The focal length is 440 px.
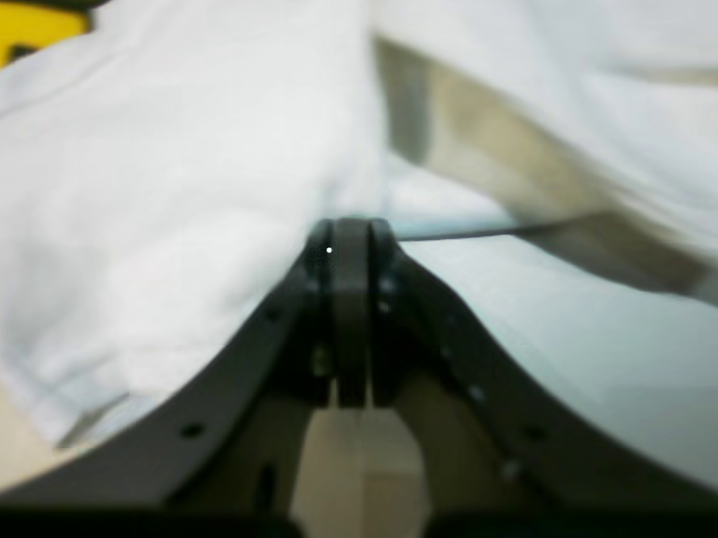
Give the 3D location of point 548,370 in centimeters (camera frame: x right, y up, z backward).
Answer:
(5.7, -3.0, -12.9)

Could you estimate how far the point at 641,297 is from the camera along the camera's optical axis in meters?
0.13

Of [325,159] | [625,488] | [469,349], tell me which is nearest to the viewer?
[625,488]

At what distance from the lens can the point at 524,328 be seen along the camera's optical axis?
130 mm

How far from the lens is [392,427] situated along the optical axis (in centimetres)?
13.1

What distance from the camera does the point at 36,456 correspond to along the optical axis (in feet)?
0.46

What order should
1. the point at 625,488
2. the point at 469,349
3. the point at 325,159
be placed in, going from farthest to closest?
the point at 325,159 > the point at 469,349 > the point at 625,488

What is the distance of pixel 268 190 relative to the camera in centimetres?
12.4

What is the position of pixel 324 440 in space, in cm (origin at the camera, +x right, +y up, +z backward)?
(-1.0, -5.2, -13.3)

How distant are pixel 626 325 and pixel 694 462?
0.04m

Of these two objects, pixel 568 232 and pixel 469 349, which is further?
pixel 568 232

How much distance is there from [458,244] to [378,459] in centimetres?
6.8

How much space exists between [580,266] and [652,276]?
0.02 metres

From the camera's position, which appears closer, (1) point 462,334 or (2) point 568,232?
(1) point 462,334

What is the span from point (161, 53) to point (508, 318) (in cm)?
12.8

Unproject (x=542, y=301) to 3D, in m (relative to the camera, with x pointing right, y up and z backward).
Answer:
(0.055, -0.010, -0.130)

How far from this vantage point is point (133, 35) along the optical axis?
0.438 ft

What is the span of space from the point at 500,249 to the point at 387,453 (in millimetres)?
69

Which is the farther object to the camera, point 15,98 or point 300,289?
point 15,98

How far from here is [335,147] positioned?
0.12 meters

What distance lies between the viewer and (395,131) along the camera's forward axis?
12.6 cm

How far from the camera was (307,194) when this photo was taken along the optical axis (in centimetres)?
12.4
